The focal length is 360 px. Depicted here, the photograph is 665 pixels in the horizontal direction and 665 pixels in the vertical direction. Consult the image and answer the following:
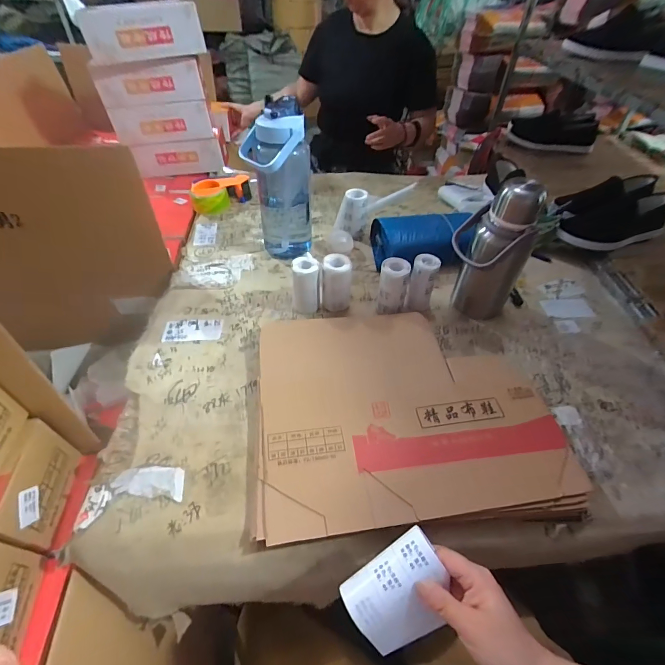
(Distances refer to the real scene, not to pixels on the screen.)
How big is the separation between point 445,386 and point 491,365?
107mm

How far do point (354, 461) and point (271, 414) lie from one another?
133 mm

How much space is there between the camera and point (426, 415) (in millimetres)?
531

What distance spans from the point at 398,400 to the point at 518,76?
2490 mm

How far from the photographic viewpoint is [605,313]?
2.754 feet

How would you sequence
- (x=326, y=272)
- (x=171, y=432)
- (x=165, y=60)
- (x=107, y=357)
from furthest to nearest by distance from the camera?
1. (x=165, y=60)
2. (x=107, y=357)
3. (x=326, y=272)
4. (x=171, y=432)

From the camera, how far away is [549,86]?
2163 mm

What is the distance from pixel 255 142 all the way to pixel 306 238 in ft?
0.719

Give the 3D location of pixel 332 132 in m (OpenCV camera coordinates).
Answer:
(0.001, -0.835, 1.501)

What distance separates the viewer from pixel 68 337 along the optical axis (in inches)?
36.88

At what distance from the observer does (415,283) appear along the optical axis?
2.174 feet

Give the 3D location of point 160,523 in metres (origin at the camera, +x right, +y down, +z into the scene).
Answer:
(-0.207, 0.231, 0.435)

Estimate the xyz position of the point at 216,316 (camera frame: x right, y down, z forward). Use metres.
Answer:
(-0.221, -0.031, 0.683)

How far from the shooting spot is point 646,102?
2.256ft

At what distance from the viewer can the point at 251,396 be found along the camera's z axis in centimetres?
56.2

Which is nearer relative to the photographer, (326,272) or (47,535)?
(47,535)

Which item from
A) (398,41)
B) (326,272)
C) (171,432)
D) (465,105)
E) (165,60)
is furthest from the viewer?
(465,105)

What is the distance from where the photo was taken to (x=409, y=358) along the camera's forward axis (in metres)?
0.596

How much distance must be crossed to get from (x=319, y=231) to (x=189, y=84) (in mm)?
682

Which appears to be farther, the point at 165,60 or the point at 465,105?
the point at 465,105

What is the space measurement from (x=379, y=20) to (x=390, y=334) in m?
1.213

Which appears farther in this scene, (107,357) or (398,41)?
(398,41)

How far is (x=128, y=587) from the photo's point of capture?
431mm
